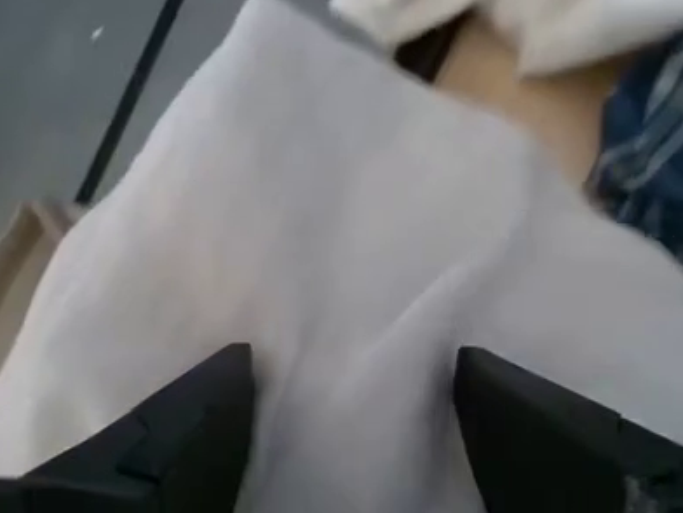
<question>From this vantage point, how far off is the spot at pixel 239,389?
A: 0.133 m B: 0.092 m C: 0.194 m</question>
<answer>B: 0.092 m</answer>
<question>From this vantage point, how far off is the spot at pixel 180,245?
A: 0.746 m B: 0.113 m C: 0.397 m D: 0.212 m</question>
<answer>B: 0.113 m</answer>
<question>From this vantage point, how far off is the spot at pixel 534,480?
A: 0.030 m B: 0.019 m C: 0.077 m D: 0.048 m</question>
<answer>C: 0.077 m</answer>
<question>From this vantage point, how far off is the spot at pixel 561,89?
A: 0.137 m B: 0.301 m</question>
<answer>B: 0.301 m</answer>
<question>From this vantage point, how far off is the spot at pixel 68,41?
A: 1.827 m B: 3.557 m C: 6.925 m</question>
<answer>A: 1.827 m</answer>
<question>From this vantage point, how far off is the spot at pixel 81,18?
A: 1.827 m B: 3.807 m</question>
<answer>A: 1.827 m</answer>
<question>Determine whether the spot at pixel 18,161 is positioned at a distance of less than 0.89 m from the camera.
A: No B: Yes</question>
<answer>A: No</answer>
